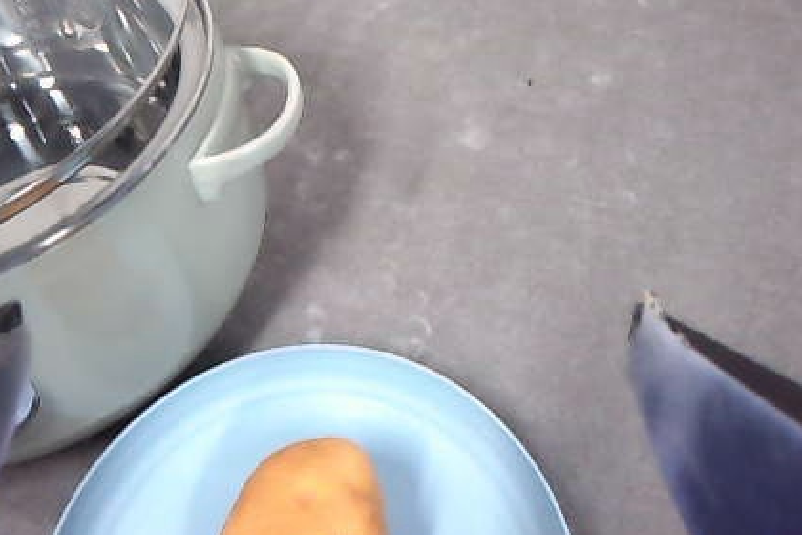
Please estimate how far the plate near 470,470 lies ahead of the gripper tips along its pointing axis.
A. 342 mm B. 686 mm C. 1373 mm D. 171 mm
D
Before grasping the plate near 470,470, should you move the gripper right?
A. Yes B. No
A
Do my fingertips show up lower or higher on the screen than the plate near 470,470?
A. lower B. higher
B
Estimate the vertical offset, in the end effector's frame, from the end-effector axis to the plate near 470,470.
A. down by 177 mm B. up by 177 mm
A
